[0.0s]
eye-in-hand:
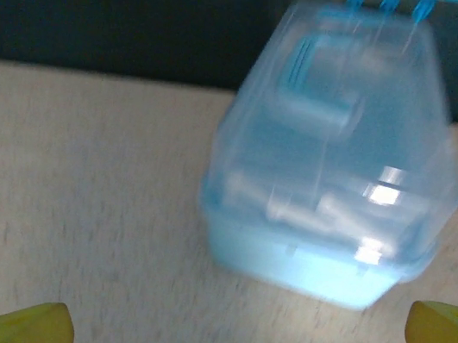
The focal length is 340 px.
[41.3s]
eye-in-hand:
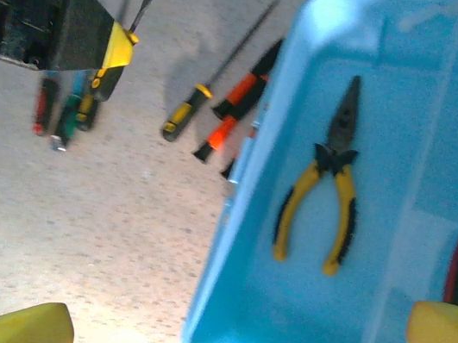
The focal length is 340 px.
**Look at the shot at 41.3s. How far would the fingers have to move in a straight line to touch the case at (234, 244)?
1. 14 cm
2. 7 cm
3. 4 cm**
1

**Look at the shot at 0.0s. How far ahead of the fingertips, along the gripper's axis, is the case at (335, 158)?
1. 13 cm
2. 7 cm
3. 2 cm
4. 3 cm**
1

